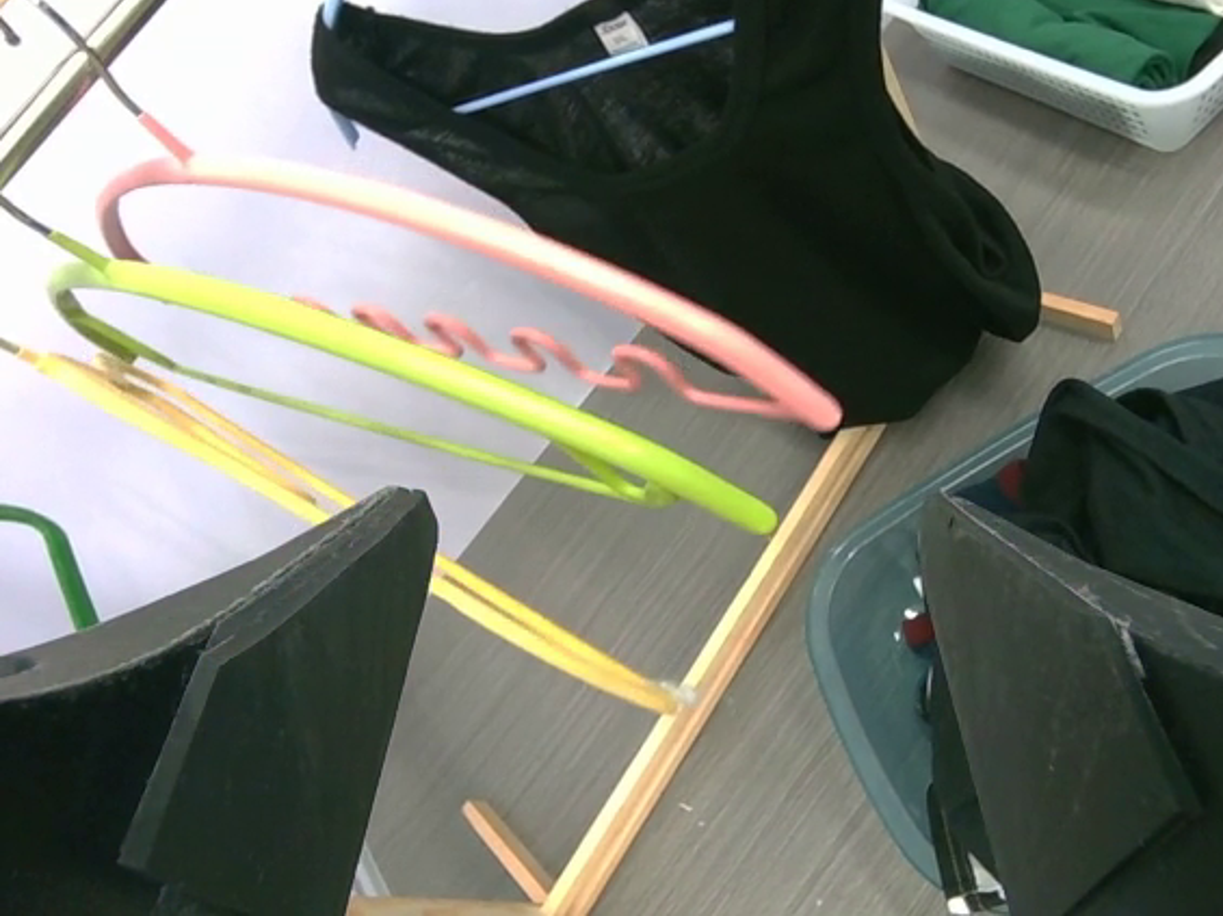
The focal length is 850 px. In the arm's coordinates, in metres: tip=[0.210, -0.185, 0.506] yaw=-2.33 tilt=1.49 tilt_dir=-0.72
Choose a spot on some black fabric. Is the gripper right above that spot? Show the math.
Black fabric: pixel (747, 169)
Going straight down, the gripper lands at: (1079, 834)
Gap right in the image ≈ -0.046 m
Gap up in the image ≈ 0.275 m
Image right, in the arm's axes = (cos(yaw), sin(yaw)) = (cos(-2.33), sin(-2.33)) = (-0.688, -0.725)
Image up, in the arm's axes = (-sin(yaw), cos(yaw)) = (0.725, -0.688)
Move = gap right * image right + gap up * image up = -0.046 * (-0.688, -0.725) + 0.275 * (0.725, -0.688) = (0.231, -0.156) m
Target = tip + move = (0.210, -0.185) + (0.231, -0.156) = (0.441, -0.341) m
Distance to move = sqrt(0.231^2 + (-0.156)^2) = 0.279 m
Lined up (within 0.02 m)? 0.279 >= 0.02, so no
